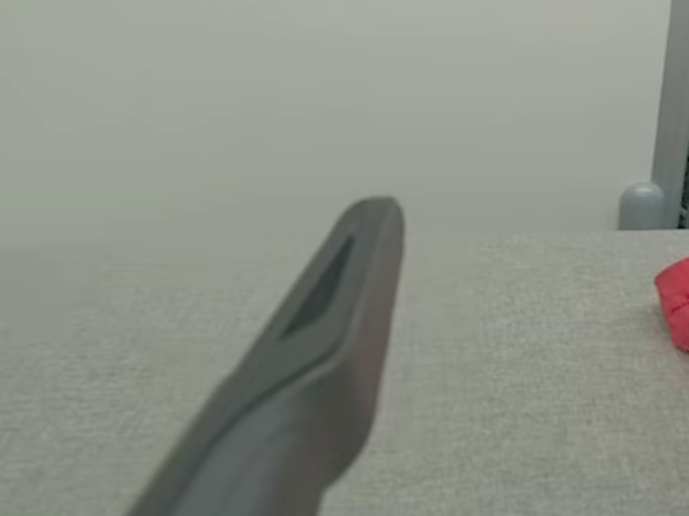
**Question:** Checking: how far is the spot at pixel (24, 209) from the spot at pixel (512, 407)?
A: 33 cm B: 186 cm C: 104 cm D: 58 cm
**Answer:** D

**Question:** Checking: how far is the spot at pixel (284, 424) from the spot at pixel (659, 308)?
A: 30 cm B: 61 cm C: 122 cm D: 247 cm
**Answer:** A

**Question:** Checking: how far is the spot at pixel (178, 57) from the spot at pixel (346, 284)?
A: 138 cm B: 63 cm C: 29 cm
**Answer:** B

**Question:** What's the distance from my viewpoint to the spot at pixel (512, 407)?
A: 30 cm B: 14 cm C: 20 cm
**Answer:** A

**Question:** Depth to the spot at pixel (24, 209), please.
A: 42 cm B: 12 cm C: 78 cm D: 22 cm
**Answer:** C

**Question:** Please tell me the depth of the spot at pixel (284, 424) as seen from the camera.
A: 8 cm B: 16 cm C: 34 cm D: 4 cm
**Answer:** A

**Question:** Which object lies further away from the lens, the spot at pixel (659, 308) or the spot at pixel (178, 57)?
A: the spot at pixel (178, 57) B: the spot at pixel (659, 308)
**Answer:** A

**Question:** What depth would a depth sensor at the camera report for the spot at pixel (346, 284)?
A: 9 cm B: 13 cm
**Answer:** A

